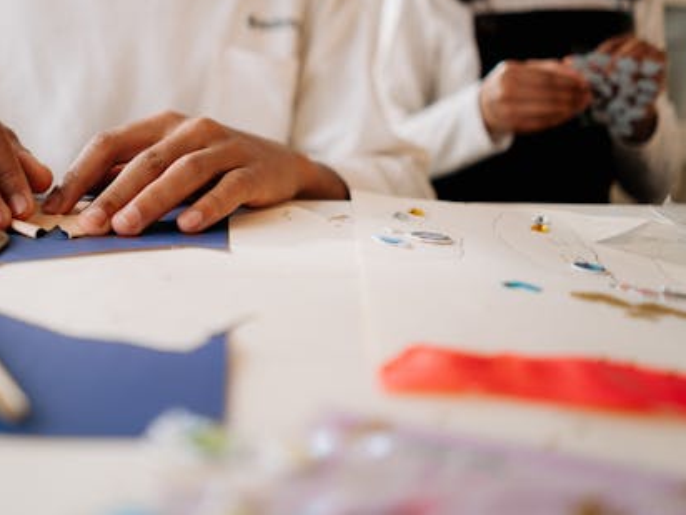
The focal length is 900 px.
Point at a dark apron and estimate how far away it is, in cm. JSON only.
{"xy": [551, 149], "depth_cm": 119.2}
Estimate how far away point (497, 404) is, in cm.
43.4
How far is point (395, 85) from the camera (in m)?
1.273
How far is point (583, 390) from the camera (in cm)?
44.1
